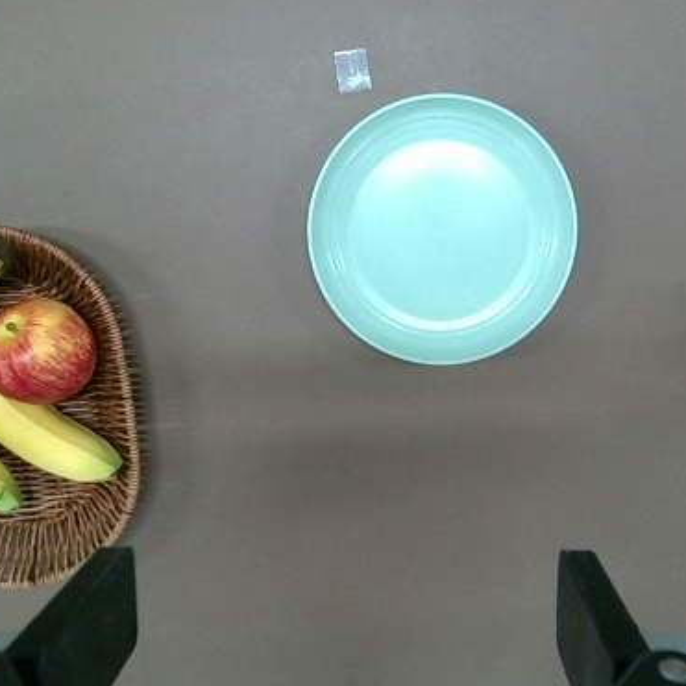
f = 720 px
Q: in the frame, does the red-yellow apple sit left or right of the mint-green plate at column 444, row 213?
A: Left.
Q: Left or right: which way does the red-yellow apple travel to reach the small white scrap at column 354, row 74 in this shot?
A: Right.
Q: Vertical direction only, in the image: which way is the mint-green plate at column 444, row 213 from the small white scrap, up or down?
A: Down.
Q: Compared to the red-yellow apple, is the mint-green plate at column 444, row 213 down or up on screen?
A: Up.
